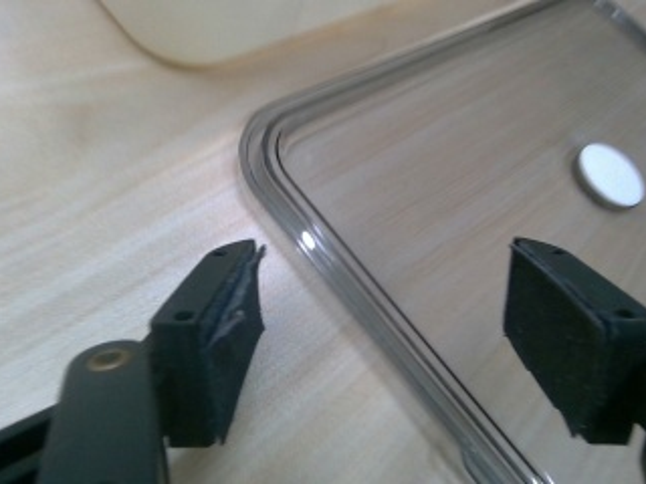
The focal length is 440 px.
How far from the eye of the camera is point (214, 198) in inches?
5.80

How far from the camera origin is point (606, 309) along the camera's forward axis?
0.067m

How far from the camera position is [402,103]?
7.56 inches

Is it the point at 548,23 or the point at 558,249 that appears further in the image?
the point at 548,23

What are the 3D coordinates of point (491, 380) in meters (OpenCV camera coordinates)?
(0.058, 0.047, 0.146)

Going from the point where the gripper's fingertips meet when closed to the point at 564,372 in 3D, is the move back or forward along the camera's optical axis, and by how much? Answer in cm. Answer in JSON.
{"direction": "back", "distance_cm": 3.7}

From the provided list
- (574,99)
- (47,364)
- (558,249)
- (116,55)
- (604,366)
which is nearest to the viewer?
(604,366)

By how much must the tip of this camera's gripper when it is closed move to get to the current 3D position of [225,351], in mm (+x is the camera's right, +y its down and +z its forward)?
(-32, 12, -34)

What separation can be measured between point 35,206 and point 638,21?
378mm

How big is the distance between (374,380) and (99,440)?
9.5cm

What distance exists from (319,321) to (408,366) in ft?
0.106

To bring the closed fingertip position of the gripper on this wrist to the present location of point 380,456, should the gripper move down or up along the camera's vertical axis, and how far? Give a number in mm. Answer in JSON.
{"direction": "down", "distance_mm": 55}

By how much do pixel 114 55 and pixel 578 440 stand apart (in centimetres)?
21.3

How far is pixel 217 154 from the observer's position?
15.5 cm

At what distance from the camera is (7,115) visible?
140mm

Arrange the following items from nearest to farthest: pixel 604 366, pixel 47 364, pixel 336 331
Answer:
pixel 604 366
pixel 47 364
pixel 336 331

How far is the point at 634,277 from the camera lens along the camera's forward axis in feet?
0.614

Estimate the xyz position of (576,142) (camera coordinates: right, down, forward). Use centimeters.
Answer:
(12.9, -5.1, 21.6)

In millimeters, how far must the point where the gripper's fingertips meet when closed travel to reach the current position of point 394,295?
40

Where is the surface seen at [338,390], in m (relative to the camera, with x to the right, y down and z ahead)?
(0.005, 0.045, 0.131)

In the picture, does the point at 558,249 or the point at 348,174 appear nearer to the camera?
the point at 558,249

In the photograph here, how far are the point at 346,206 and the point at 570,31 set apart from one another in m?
0.214

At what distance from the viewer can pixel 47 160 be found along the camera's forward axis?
0.137 m

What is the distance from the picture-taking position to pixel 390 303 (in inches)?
5.85

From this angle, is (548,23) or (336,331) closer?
(336,331)

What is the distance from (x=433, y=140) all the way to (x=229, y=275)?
132 mm

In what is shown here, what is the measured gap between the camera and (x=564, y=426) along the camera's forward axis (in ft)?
0.481
